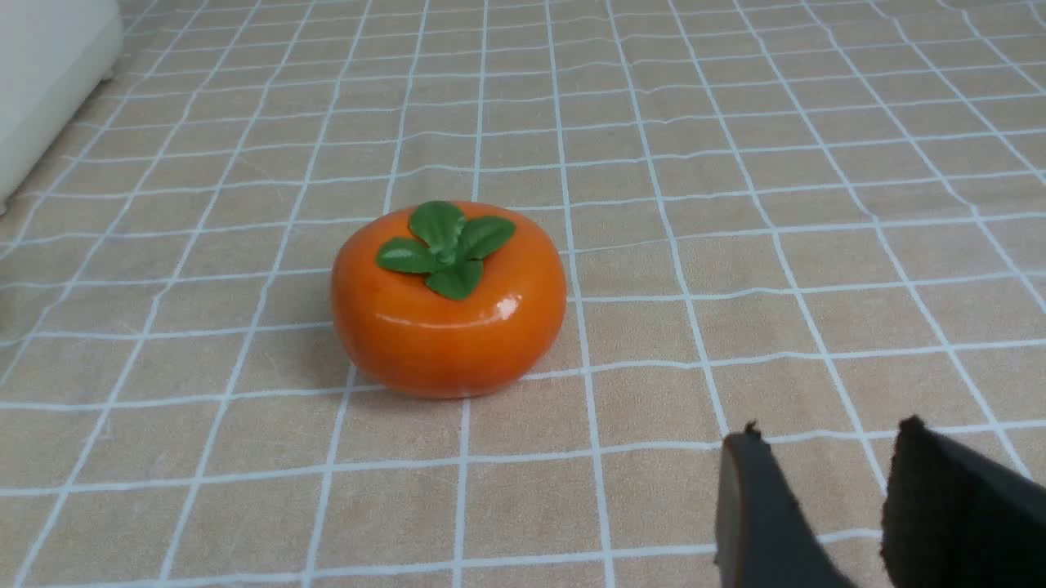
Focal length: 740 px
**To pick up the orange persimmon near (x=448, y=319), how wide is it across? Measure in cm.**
I'd put it at 8.6 cm.

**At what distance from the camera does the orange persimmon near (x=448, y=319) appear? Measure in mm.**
Estimated at 253 mm.

